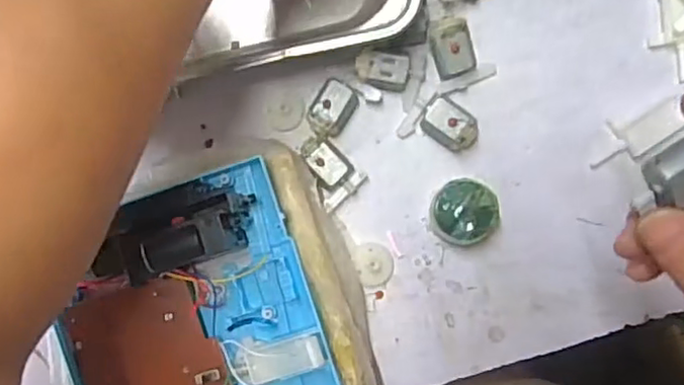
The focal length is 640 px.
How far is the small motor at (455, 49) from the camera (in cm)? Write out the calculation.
Edges: (444, 18), (458, 78)
Physical span: about 3.1 cm
Apparent span = sqrt((458 - 444)^2 + (78 - 18)^2) = 62 px
Depth = focal length * physical span / apparent span = 640 * 3.1 / 62 = 32.0 cm
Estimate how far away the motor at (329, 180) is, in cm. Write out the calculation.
Edges: (301, 148), (351, 197)
Physical span: about 3.7 cm
Apparent span = sqrt((351 - 301)^2 + (197 - 148)^2) = 70 px
Depth = focal length * physical span / apparent span = 640 * 3.7 / 70 = 33.8 cm
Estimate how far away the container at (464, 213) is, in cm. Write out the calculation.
Edges: (429, 214), (500, 214)
Physical span: about 3.7 cm
Apparent span = 500 - 429 = 71 px
Depth = focal length * physical span / apparent span = 640 * 3.7 / 71 = 33.4 cm
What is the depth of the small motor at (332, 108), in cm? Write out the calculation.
Edges: (348, 83), (316, 134)
Physical span: about 3.2 cm
Apparent span = sqrt((348 - 316)^2 + (134 - 83)^2) = 60 px
Depth = focal length * physical span / apparent span = 640 * 3.2 / 60 = 34.1 cm
